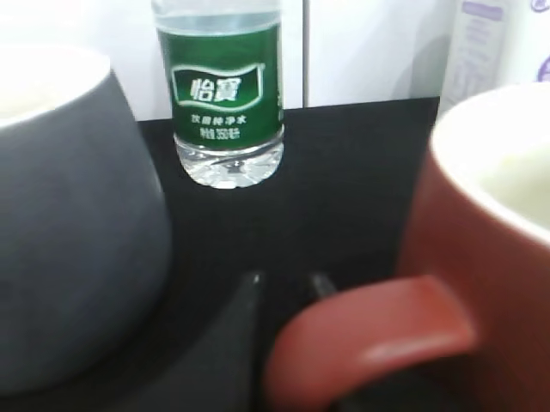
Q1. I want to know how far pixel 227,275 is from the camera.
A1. The camera depth at pixel 227,275 is 169 millimetres.

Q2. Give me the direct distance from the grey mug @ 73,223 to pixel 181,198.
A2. The distance from the grey mug @ 73,223 to pixel 181,198 is 105 millimetres.

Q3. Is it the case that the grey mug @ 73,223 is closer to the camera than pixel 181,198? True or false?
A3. True

